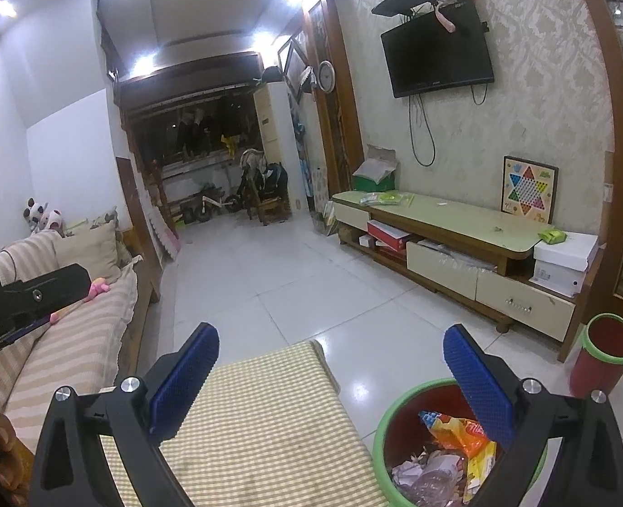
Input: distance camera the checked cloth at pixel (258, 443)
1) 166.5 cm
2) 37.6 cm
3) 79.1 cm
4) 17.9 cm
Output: 2) 37.6 cm
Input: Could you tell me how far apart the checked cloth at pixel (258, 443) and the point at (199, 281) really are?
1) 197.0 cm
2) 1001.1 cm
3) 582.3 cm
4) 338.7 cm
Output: 1) 197.0 cm
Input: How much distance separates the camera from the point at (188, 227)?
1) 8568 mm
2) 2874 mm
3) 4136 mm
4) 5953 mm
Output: 3) 4136 mm
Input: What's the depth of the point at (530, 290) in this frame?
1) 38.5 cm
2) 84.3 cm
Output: 2) 84.3 cm
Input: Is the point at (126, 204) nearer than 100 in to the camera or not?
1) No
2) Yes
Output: 2) Yes
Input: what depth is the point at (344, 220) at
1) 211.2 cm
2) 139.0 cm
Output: 1) 211.2 cm
